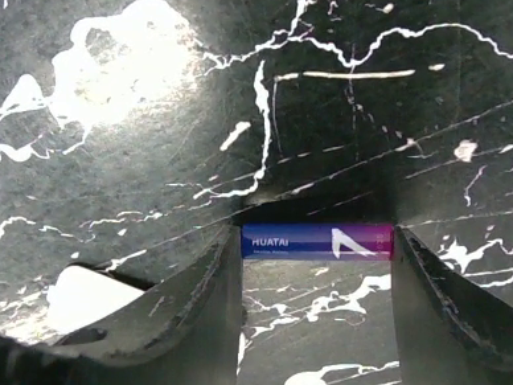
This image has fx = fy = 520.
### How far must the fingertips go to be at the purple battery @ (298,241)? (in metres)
0.007 m

